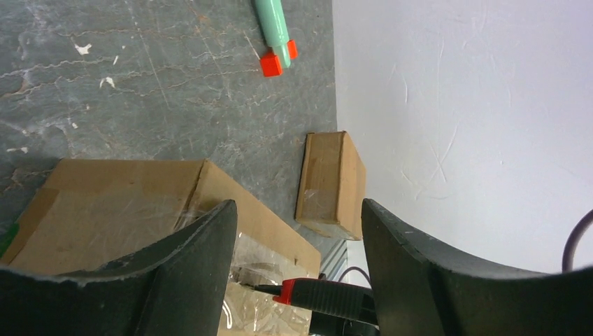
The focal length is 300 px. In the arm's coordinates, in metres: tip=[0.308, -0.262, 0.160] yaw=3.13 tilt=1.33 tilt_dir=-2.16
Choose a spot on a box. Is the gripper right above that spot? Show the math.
Box: pixel (334, 171)
Spot straight below the gripper: (98, 202)
Gap right in the image ~ 0.361 m
Gap up in the image ~ 0.040 m
Image right, in the arm's axes = (cos(yaw), sin(yaw)) = (cos(3.13), sin(3.13)) = (-1.000, 0.012)
Image up, in the arm's axes = (-sin(yaw), cos(yaw)) = (-0.012, -1.000)
Move = gap right * image right + gap up * image up = 0.361 * (-1.000, 0.012) + 0.040 * (-0.012, -1.000) = (-0.361, -0.036) m
Goal = tip + move = (0.308, -0.262) + (-0.361, -0.036) = (-0.053, -0.298) m
Distance to move = sqrt((-0.361)**2 + (-0.036)**2) = 0.363 m
Lined up (within 0.02 m)? 0.363 >= 0.02, so no
